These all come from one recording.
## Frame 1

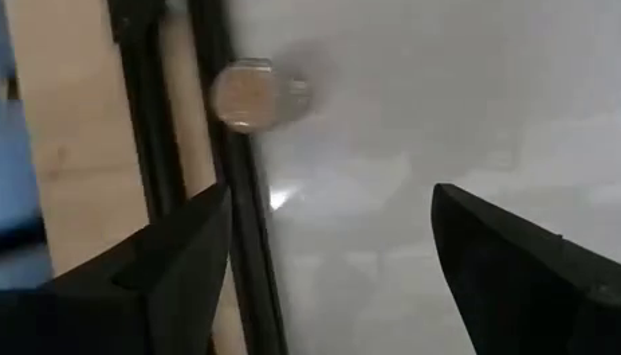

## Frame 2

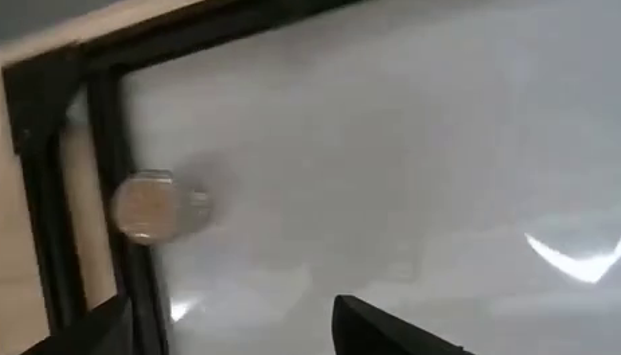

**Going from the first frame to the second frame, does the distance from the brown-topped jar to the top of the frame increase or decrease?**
increase

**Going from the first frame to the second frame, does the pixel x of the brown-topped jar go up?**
no

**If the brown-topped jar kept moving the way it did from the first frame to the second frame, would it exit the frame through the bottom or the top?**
the bottom

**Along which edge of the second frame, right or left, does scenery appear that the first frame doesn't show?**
right

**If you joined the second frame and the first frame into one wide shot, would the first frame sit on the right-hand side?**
no

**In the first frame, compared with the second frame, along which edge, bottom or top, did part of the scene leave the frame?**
top

